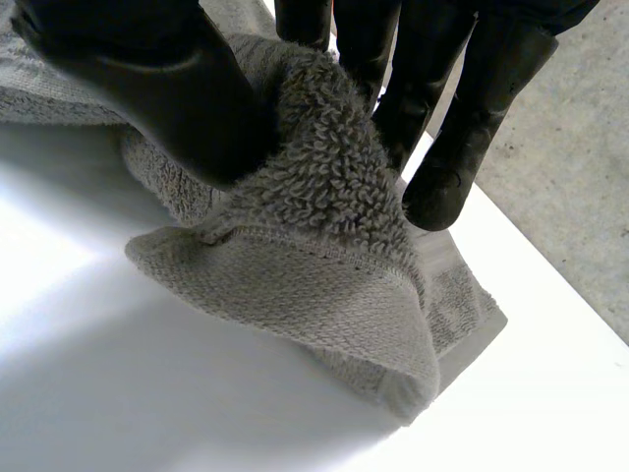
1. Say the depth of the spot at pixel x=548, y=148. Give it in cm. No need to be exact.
The depth of the spot at pixel x=548, y=148 is 59 cm.
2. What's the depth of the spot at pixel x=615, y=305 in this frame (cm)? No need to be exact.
From the viewpoint of this photo, the spot at pixel x=615, y=305 is 57 cm away.
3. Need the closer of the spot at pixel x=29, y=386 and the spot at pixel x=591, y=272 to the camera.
In the comparison between the spot at pixel x=29, y=386 and the spot at pixel x=591, y=272, the closer to the camera is the spot at pixel x=29, y=386.
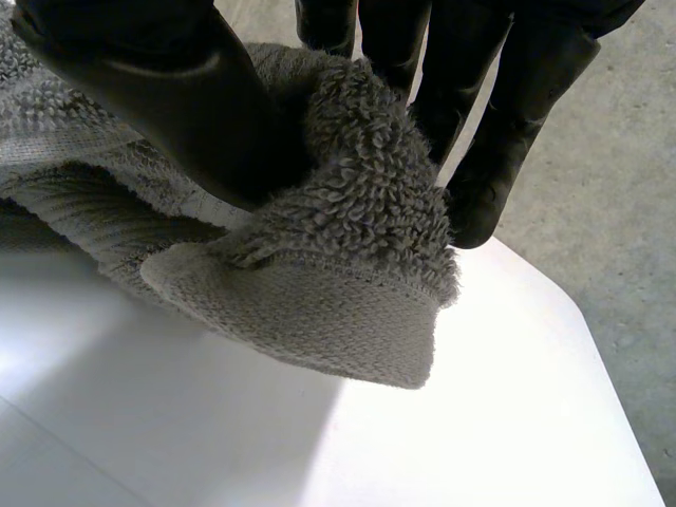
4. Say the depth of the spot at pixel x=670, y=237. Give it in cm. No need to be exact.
The depth of the spot at pixel x=670, y=237 is 55 cm.
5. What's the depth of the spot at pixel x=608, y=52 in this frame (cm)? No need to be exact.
From the viewpoint of this photo, the spot at pixel x=608, y=52 is 49 cm away.
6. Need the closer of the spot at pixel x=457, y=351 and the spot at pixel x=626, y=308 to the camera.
In the comparison between the spot at pixel x=457, y=351 and the spot at pixel x=626, y=308, the closer to the camera is the spot at pixel x=457, y=351.
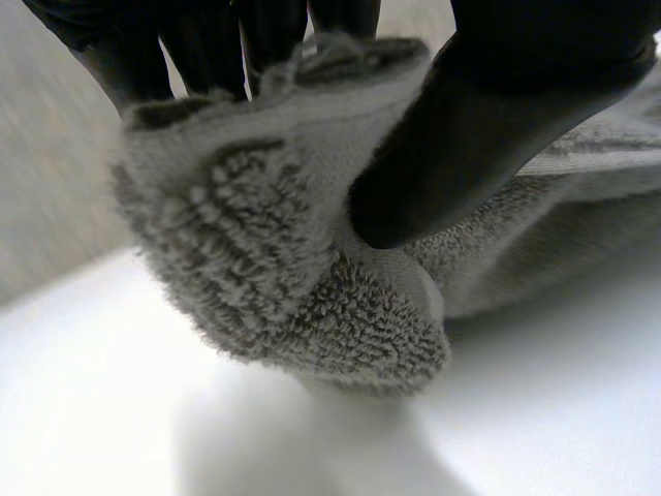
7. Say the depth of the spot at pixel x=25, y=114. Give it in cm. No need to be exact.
The depth of the spot at pixel x=25, y=114 is 54 cm.
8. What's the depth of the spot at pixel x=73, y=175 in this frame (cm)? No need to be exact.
From the viewpoint of this photo, the spot at pixel x=73, y=175 is 58 cm away.
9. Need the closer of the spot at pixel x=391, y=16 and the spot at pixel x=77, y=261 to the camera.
In the comparison between the spot at pixel x=391, y=16 and the spot at pixel x=77, y=261, the closer to the camera is the spot at pixel x=77, y=261.
